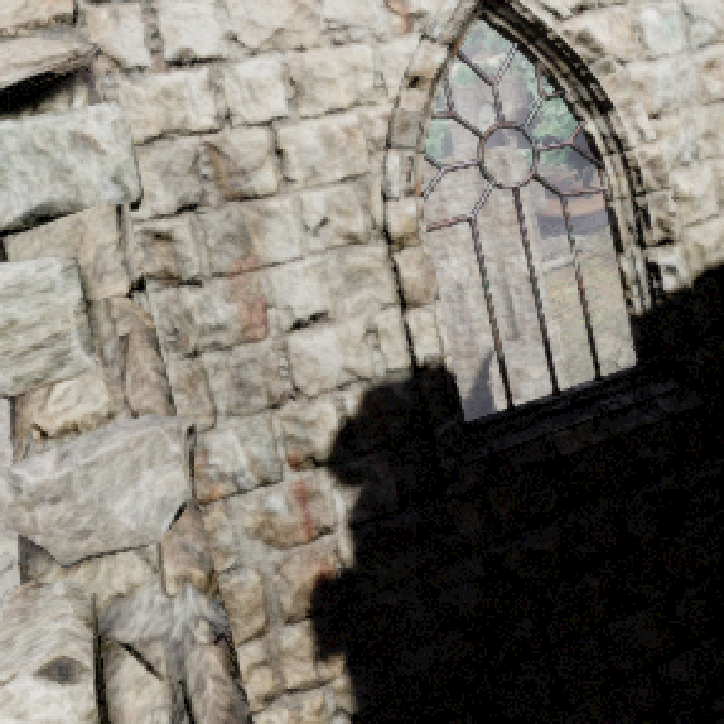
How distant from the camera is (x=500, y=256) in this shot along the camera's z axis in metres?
29.1

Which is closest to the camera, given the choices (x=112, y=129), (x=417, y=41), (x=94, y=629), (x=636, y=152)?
(x=94, y=629)

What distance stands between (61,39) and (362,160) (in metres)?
2.38

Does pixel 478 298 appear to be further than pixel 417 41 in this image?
Yes

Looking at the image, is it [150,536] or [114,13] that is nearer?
[150,536]

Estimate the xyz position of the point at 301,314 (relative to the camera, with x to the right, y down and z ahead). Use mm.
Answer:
(-352, -321, 4935)

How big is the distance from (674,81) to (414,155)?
2106 millimetres

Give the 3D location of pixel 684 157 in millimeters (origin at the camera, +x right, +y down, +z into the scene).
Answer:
(2360, -1488, 5552)

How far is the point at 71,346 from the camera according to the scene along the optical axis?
2.51 m

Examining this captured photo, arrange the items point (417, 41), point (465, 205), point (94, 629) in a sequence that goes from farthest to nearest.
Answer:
point (465, 205), point (417, 41), point (94, 629)

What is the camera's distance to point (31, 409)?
248cm

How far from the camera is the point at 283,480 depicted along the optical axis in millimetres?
5064

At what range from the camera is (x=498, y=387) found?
26.6 meters

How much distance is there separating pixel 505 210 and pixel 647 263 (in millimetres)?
23430

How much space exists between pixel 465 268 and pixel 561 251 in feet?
52.8

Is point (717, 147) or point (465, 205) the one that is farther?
point (465, 205)

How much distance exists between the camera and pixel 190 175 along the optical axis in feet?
15.2

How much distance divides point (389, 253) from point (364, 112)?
898 millimetres

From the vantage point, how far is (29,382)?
249 cm

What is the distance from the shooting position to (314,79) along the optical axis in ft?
15.5

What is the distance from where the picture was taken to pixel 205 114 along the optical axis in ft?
15.1

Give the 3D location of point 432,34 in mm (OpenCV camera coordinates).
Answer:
(447, -2085, 4812)

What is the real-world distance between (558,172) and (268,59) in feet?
225
